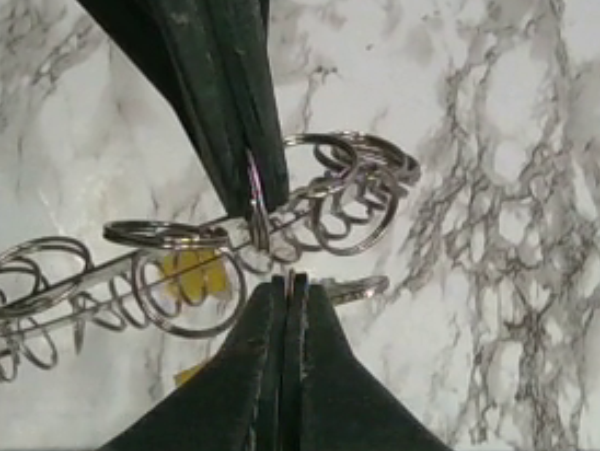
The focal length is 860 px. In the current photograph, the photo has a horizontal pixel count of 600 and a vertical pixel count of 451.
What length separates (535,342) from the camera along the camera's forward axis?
511 millimetres

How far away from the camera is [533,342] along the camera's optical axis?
0.510 meters

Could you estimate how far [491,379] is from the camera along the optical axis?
48.8cm

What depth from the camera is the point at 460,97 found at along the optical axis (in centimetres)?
54.3

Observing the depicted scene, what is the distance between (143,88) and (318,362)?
0.353 metres

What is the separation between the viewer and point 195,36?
0.475 feet

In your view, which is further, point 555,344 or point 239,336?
point 555,344

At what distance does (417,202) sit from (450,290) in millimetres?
54

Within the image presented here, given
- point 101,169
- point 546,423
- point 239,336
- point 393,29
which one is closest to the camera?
point 239,336

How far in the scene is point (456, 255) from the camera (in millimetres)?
503

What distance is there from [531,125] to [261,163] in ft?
1.454

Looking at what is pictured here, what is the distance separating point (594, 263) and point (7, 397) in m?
0.369

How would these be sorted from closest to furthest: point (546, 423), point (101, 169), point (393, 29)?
point (101, 169) → point (546, 423) → point (393, 29)

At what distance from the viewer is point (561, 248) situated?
0.544 meters

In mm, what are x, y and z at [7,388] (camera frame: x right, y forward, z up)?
(-123, 370, -69)

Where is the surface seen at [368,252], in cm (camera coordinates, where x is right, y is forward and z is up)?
(3.8, 47.5, -1.5)

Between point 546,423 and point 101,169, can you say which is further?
point 546,423

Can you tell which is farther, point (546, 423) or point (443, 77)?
point (443, 77)

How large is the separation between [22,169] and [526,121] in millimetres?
326

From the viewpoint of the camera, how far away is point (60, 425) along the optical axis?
0.374 metres

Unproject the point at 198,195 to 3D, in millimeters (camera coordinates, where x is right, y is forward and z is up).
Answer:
(-51, 437, 15)

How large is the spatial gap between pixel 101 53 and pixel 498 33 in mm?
278

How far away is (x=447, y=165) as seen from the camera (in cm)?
52.0
